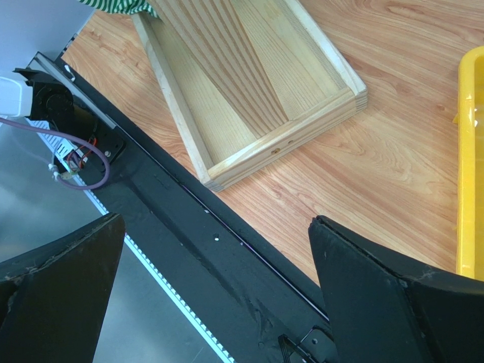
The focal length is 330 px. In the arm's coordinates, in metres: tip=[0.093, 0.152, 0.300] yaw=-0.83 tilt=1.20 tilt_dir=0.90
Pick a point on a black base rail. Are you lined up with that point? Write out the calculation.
Black base rail: at (216, 227)
Going straight down, the gripper lands at: (307, 254)
Error right in the picture ≈ -0.126 m
Error up in the picture ≈ 0.041 m
Picture right, in the arm's axes = (cos(yaw), sin(yaw)) = (cos(-0.83), sin(-0.83)) = (0.675, -0.738)
Picture up, in the arm's axes = (-sin(yaw), cos(yaw)) = (0.738, 0.675)
Move = error right × picture right + error up × picture up = -0.126 × (0.675, -0.738) + 0.041 × (0.738, 0.675) = (-0.055, 0.121) m
Goal = tip + move = (0.093, 0.152) + (-0.055, 0.121) = (0.038, 0.273) m
Distance to move = √((-0.055)² + 0.121²) = 0.133 m
Lined up (within 0.02 m)? 0.133 ≥ 0.02, so no
